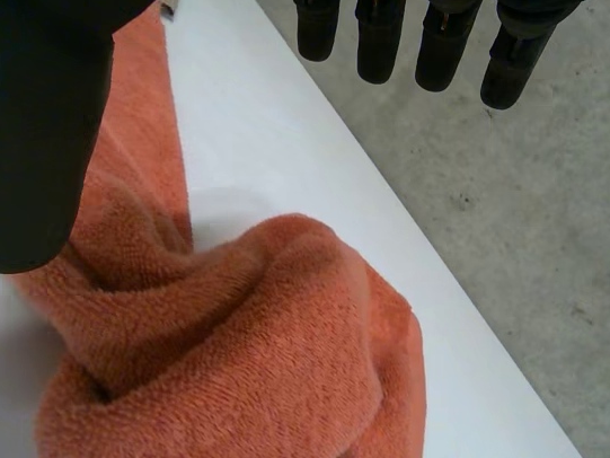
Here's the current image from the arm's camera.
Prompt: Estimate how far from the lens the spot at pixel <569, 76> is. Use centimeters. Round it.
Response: 55 centimeters

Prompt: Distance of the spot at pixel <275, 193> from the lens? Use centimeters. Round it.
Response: 44 centimeters

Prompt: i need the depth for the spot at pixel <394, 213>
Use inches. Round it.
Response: 24 inches

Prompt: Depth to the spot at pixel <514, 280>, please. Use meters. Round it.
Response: 0.61 meters

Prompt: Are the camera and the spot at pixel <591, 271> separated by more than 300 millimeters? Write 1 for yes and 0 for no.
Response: 1

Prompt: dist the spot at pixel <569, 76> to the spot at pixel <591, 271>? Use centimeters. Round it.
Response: 24 centimeters

